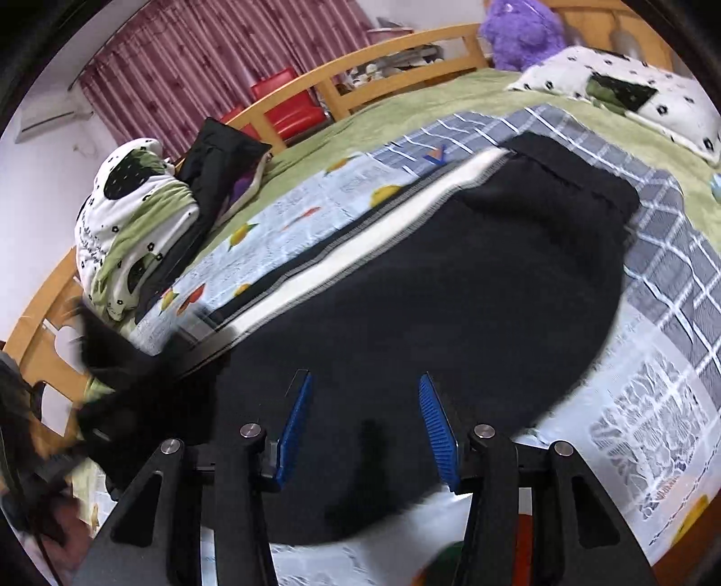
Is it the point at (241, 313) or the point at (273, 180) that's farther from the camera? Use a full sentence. Of the point at (241, 313) and the point at (273, 180), the one with the larger depth is the point at (273, 180).
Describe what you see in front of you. A dark garment with a white stripe is spread out over patterned fabric on a bed with wooden rails, with my gripper's two blue-padded fingers in front of it and a blurry gripper at the left.
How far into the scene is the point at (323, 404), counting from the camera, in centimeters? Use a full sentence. The point at (323, 404) has a depth from the camera of 18.8 cm.
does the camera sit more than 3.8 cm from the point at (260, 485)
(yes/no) yes
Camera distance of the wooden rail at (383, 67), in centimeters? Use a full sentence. From the viewpoint of this photo, the wooden rail at (383, 67) is 132.7 cm away.
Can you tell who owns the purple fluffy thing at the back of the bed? No, I can't tell who owns it.
